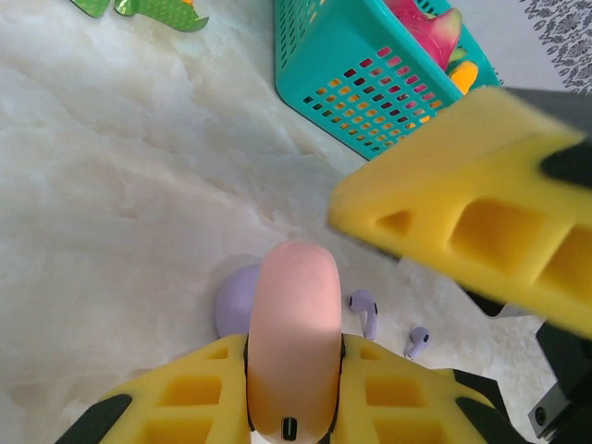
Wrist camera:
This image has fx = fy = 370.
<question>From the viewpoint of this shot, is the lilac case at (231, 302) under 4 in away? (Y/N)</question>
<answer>N.</answer>
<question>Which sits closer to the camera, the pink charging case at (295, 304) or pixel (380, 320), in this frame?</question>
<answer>The pink charging case at (295, 304).</answer>
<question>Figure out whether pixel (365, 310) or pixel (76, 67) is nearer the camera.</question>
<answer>Pixel (76, 67).</answer>
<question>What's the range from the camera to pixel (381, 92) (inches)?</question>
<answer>10.2 in.</answer>
